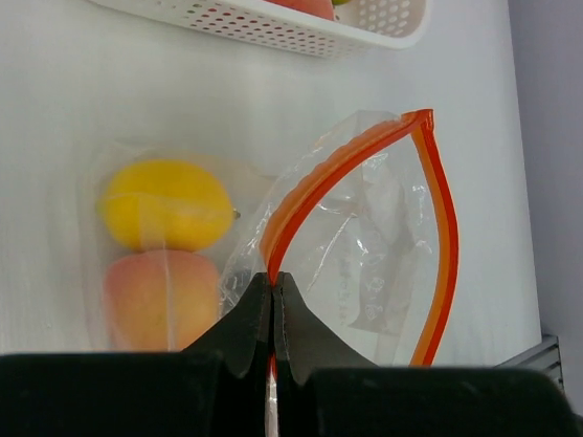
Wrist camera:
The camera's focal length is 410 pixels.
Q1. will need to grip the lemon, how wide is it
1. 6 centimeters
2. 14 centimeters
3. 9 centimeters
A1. 1

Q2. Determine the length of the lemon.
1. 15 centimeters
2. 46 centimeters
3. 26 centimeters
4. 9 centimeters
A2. 4

